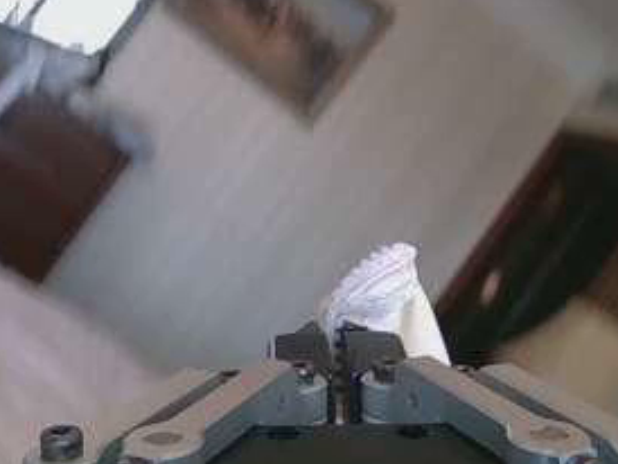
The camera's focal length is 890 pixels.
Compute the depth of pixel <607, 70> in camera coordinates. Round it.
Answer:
It's 406cm away.
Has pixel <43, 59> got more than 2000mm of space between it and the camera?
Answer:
Yes.
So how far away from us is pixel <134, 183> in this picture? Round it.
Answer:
Roughly 360cm.
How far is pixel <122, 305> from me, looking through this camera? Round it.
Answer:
The camera is 368cm from pixel <122, 305>.
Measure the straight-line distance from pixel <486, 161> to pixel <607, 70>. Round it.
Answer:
I get 70cm.
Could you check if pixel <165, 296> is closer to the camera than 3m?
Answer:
No.
